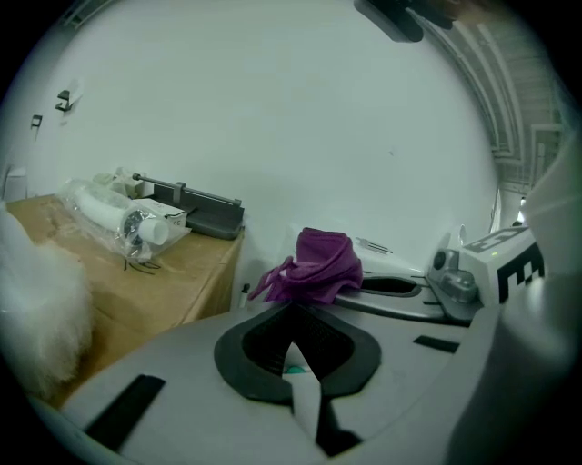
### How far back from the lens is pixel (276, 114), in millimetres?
~309 mm

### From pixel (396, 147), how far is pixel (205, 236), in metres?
~0.66 m

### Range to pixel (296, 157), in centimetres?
~35 cm

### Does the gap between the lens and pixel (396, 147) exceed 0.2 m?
Yes

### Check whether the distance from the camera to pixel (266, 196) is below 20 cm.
No

